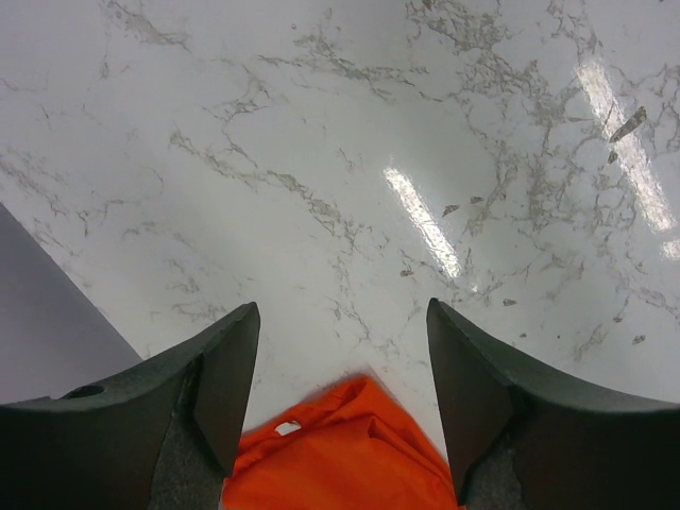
Prompt: Range to pixel column 222, row 269? Use a full sentence.
Response: The camera is separated from pixel column 222, row 269 by 14.6in.

Prompt: depth of pixel column 605, row 147
Use a full sentence.
Response: From the lens, pixel column 605, row 147 is about 10.9in away.

Prompt: is the camera less than 6in away from pixel column 304, row 64
(yes/no)
Response: No

Prompt: In this image, which is closer: pixel column 177, row 266 or pixel column 587, row 18? Use a full sentence.
Response: When pixel column 177, row 266 and pixel column 587, row 18 are compared by distance to the camera, the closer is pixel column 587, row 18.

Prompt: Quick one: depth of pixel column 412, row 187? Use a full sentence.
Response: Measured from the camera, pixel column 412, row 187 is 12.3in away.

Prompt: Please tell me the depth of pixel column 169, row 116 as seen from the camera. Use a full sentence.
Response: The range from the camera to pixel column 169, row 116 is 12.8in.

Prompt: Can you estimate how far pixel column 304, row 64 is from pixel column 587, row 18? Use a full sentence.
Response: A straight line from pixel column 587, row 18 to pixel column 304, row 64 would be 7.2in long.

Prompt: What is the Euclidean distance between pixel column 222, row 269 and pixel column 605, row 147? Use a full sentence.
Response: The estimated distance from pixel column 605, row 147 to pixel column 222, row 269 is 12.3in.

